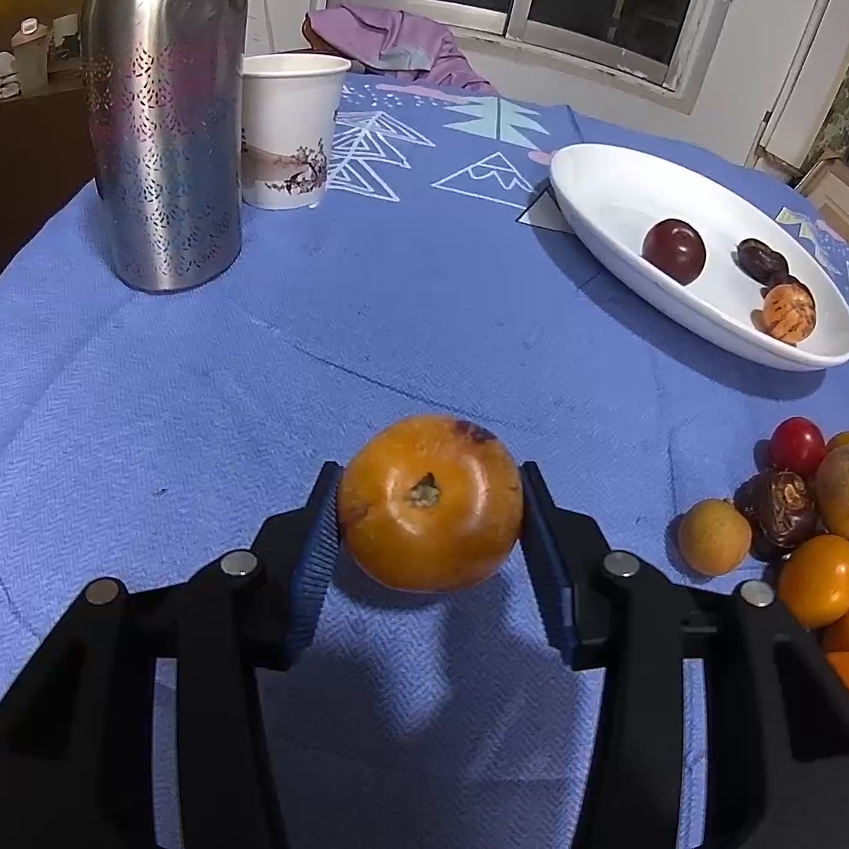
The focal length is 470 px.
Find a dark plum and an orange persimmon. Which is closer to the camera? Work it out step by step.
Dark plum: pixel (675, 250), depth ≈ 22.7 cm
Orange persimmon: pixel (430, 511), depth ≈ 9.7 cm
Comparison: 9.7 < 22.7
Closer: orange persimmon
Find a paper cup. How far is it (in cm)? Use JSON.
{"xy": [291, 127], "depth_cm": 21.9}
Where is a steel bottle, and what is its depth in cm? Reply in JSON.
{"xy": [169, 78], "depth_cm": 13.1}
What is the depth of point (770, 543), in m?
0.141
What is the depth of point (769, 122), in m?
1.106
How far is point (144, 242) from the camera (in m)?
0.176
